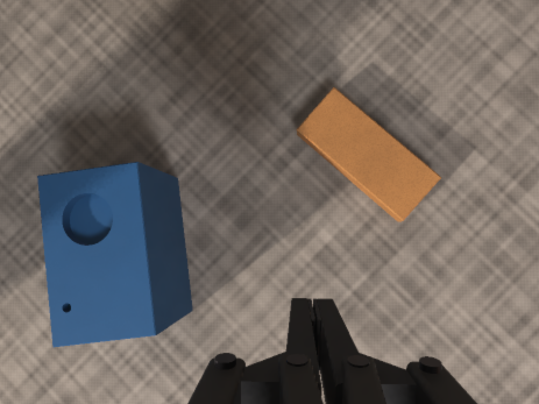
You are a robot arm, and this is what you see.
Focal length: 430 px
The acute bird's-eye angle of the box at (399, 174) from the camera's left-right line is 42°.
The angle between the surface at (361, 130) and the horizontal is 0°.
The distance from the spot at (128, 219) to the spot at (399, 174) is 15 centimetres.
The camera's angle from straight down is 7°.
